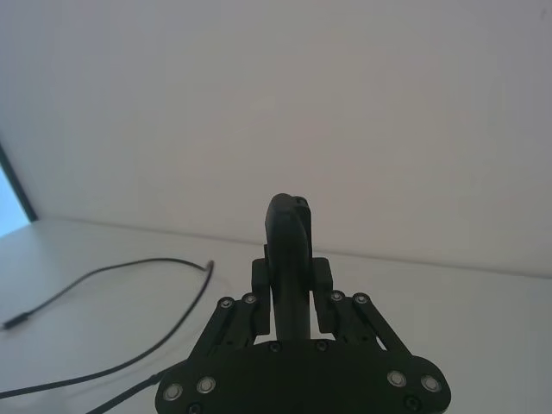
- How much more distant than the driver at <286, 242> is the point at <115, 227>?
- ~0.618 metres.
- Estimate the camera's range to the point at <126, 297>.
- ~0.491 metres.
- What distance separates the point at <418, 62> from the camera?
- ~0.376 metres.
